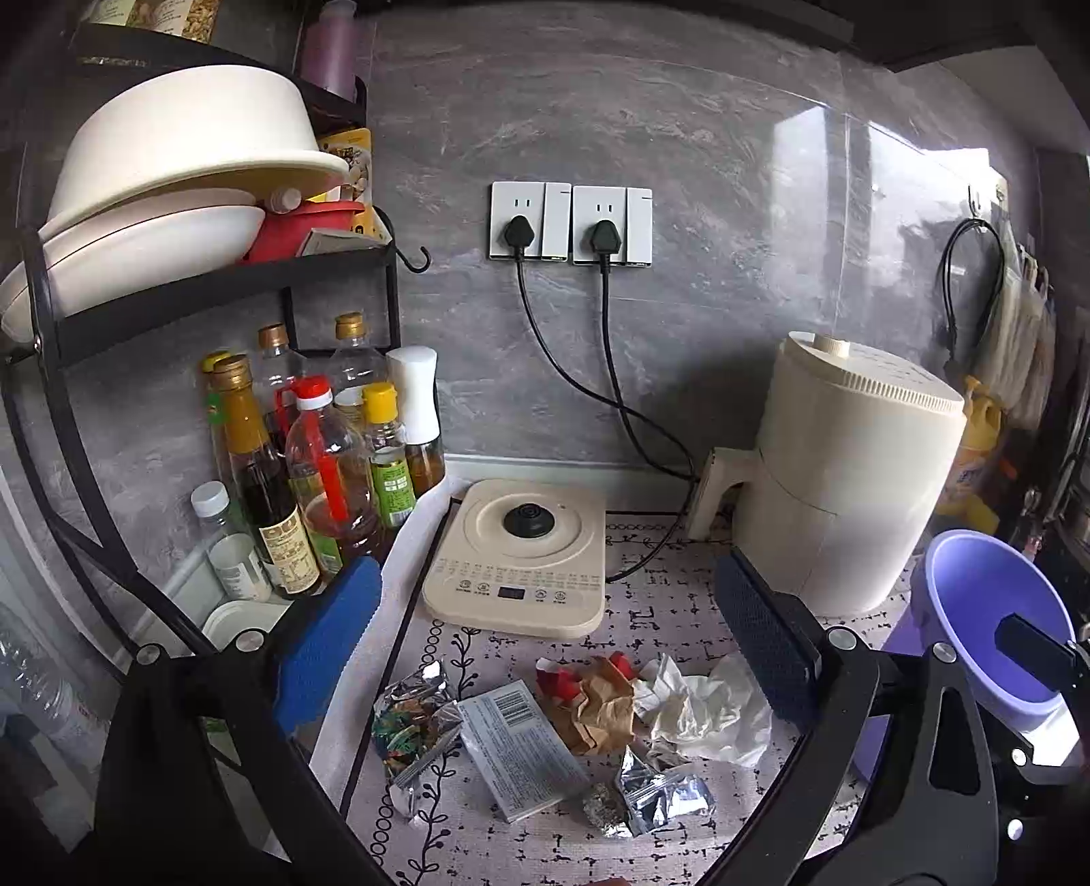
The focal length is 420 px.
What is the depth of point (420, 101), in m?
0.354
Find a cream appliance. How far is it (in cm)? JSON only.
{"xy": [520, 558], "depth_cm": 41.3}
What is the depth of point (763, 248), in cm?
40.6
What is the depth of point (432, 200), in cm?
40.9
